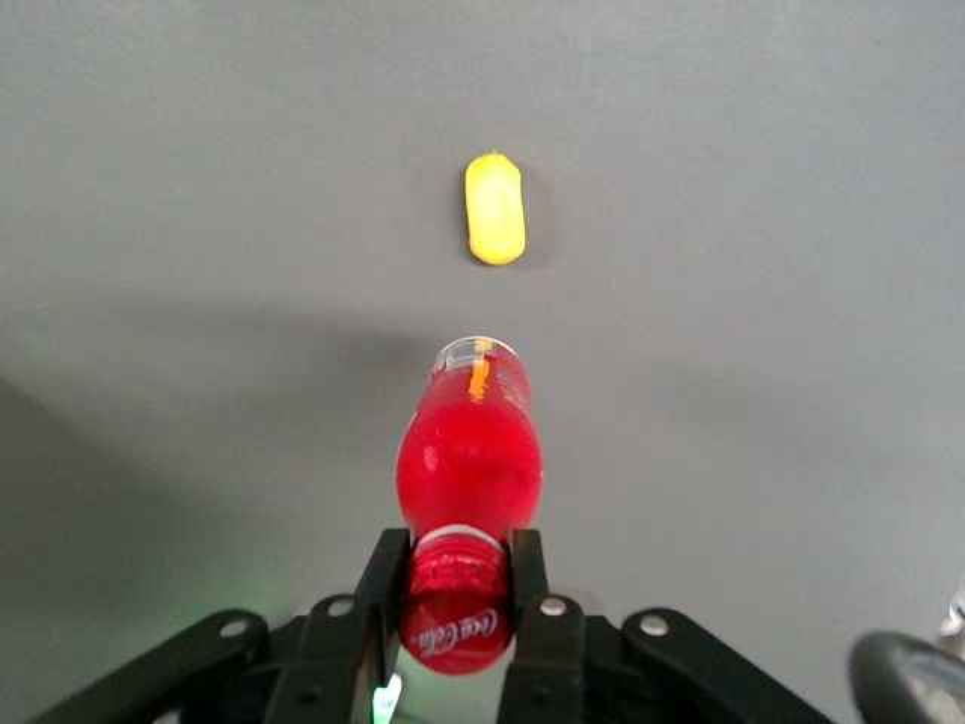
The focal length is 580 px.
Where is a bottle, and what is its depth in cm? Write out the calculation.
Position in the image: (471, 460)
Edge pixels: (400, 505), (536, 505)
Apparent span = 536 - 400 = 136 px
Physical span: about 4.3 cm
Distance = focal length * physical span / apparent span = 580 * 4.3 / 136 = 18.3 cm
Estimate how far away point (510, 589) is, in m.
0.135
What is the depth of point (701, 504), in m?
0.569
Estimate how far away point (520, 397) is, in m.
0.242
